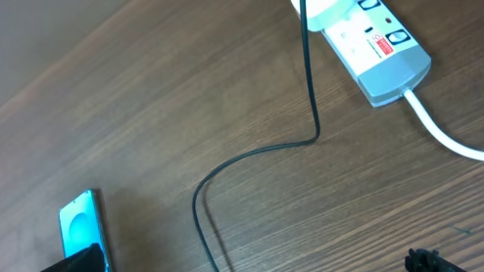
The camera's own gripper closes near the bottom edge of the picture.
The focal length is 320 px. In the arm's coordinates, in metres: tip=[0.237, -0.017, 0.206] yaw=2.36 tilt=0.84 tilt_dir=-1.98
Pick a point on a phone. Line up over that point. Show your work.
Phone: at (78, 215)
Spot straight below the gripper: (350, 262)
Gap right in the picture ≈ -0.353 m
Gap up in the picture ≈ 0.056 m
Picture right, in the arm's axes = (cos(yaw), sin(yaw)) = (cos(2.36), sin(2.36)) = (-0.710, 0.704)
Picture up, in the arm's axes = (-sin(yaw), cos(yaw)) = (-0.704, -0.710)
Move = gap right × picture right + gap up × picture up = -0.353 × (-0.710, 0.704) + 0.056 × (-0.704, -0.710) = (0.211, -0.288) m
Target = tip + move = (0.237, -0.017) + (0.211, -0.288) = (0.448, -0.305) m
Distance to move = √(0.211² + (-0.288)²) = 0.357 m
Lined up already (within 0.02 m)? 0.357 ≥ 0.02, so no
